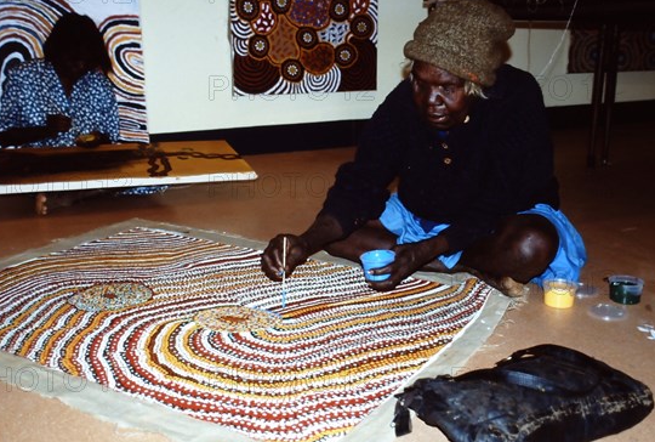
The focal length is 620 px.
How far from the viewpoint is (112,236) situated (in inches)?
93.1

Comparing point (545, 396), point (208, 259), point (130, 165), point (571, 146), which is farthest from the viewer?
point (571, 146)

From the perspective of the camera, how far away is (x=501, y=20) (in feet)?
4.85

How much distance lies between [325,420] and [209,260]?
40.8 inches

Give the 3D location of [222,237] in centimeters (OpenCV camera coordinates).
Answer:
(-40, 6, 237)

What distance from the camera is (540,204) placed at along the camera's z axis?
183 cm

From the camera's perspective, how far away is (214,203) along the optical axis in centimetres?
294

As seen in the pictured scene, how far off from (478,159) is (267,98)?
2.69m

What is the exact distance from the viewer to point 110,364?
54.2 inches

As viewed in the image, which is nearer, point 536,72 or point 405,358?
point 405,358

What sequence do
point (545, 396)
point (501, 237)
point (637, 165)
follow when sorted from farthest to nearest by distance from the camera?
point (637, 165)
point (501, 237)
point (545, 396)

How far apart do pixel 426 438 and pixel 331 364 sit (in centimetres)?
31

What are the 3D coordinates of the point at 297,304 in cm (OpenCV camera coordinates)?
(-8, 23, 175)

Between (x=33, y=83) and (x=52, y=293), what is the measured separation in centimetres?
158

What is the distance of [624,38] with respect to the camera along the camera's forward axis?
5.36 meters

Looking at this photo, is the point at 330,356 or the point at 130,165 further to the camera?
the point at 130,165

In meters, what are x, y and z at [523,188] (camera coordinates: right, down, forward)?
(0.54, -0.09, 1.72)

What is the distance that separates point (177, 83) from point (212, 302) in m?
2.49

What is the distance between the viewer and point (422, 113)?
1559 mm

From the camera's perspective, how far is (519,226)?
171 cm

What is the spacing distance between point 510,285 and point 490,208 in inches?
10.6

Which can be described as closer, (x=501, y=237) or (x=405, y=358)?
(x=405, y=358)

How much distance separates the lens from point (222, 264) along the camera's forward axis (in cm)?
207
